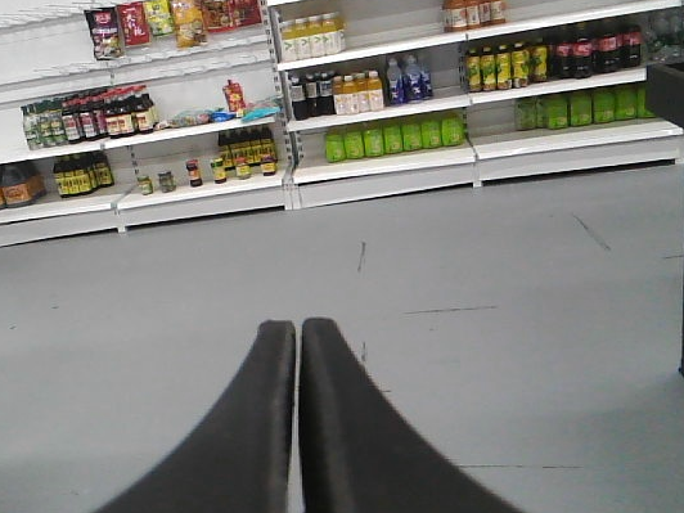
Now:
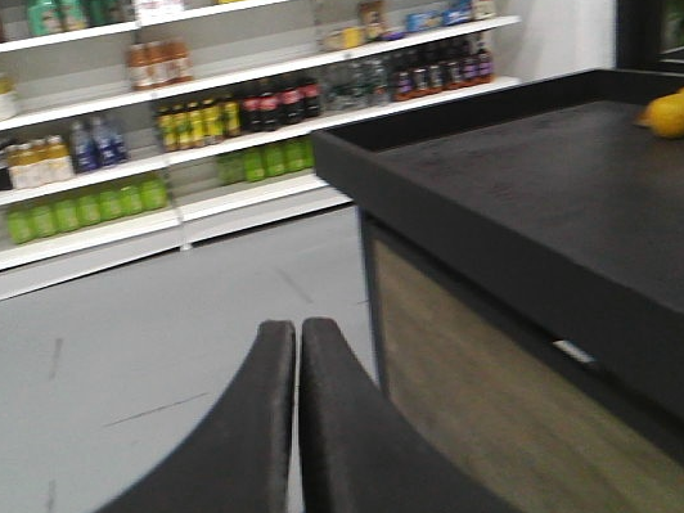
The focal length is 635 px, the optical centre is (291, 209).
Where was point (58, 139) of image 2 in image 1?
[375, 73]
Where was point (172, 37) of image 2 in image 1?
out of view
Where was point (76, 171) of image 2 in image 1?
[386, 103]
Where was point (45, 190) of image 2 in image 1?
[359, 118]
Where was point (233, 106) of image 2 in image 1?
[543, 50]
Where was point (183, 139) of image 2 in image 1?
[488, 81]
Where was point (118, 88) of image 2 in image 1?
[432, 29]
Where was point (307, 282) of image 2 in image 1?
[606, 228]
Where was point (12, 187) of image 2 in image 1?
[334, 112]
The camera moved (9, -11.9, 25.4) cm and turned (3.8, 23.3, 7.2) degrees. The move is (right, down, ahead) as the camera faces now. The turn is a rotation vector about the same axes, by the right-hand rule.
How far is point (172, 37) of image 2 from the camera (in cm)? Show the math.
Same point in image 1: out of view, so can't triangulate
Estimated depth: about 305.9 cm
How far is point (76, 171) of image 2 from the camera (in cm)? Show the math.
Same point in image 1: (386, 103)
Lens distortion: small
With the camera's turn undone = (386, 103) rotated by (-3.8, -23.3, -7.2) degrees = (112, 150)
Shift in x = 112 - 76 = 36 px
Pixels from centre = 112 - 291 = -179 px
Depth = (focal length * move right - pixels from centre * move ahead) / shift = (635 * 9 - (-179) * 25.4) / 36 = (5715 - (-4546.6)) / 36 = 10261.6 / 36 = 285.0 cm
